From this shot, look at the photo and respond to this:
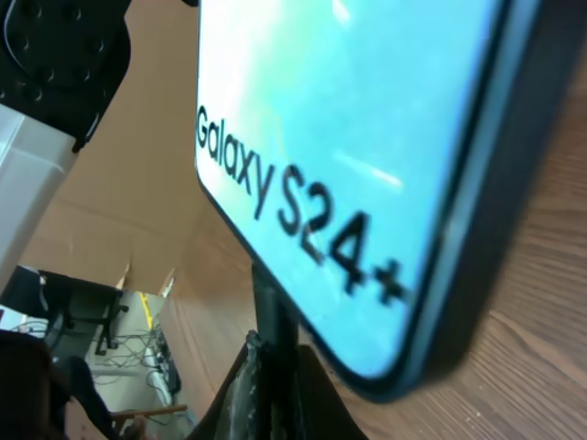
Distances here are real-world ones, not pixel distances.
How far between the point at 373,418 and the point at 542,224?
0.26 meters

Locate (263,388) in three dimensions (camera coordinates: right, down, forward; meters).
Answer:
(-0.005, 0.030, 0.071)

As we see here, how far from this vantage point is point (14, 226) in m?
0.19

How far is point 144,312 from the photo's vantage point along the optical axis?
11.668 ft

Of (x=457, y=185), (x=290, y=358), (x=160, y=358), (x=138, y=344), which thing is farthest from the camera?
(x=138, y=344)

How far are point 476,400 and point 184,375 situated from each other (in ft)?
1.90

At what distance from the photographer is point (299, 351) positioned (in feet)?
0.28

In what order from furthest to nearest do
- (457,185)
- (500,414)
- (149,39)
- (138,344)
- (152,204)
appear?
(138,344) > (152,204) > (149,39) > (500,414) > (457,185)

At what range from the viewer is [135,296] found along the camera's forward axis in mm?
3621

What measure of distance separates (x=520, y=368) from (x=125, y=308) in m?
3.80

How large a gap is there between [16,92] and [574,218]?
399 mm

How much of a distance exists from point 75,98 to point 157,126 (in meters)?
0.68

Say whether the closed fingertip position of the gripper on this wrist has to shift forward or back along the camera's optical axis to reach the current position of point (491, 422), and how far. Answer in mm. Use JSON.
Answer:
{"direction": "forward", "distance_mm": 241}

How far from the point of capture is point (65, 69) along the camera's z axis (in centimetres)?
16.7

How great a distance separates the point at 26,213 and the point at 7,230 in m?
0.01

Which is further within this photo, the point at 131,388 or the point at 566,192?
the point at 131,388

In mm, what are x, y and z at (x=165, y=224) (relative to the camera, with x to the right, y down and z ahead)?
(-293, 10, 908)

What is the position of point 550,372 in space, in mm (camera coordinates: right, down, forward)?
(204, 121, 314)

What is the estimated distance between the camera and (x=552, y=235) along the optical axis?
0.34m

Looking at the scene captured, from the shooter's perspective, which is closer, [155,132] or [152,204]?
[155,132]

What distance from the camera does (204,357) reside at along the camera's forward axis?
73.1 centimetres

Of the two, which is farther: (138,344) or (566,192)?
(138,344)

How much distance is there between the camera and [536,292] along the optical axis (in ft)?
1.12

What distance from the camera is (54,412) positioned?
0.27 meters

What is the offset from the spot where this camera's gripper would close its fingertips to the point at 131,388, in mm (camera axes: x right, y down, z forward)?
(-1286, 1301, 3035)

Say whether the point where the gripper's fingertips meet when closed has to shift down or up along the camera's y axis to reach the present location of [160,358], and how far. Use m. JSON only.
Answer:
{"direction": "down", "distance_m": 1.035}

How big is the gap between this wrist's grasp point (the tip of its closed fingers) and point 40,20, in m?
0.17
